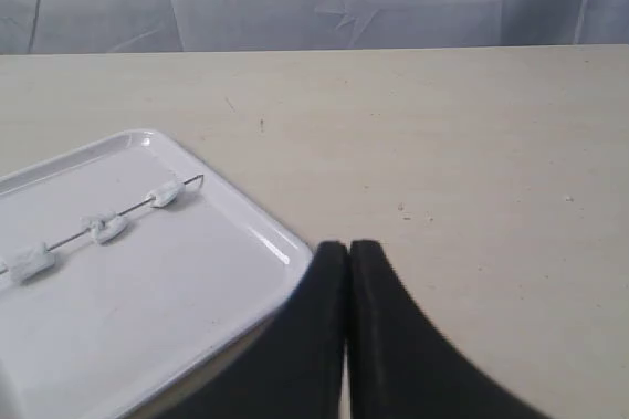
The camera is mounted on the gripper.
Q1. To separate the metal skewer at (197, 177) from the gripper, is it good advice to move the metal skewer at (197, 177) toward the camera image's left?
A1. yes

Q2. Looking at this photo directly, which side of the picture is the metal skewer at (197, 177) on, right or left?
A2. left

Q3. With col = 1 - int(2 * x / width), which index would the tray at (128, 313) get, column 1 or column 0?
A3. column 1

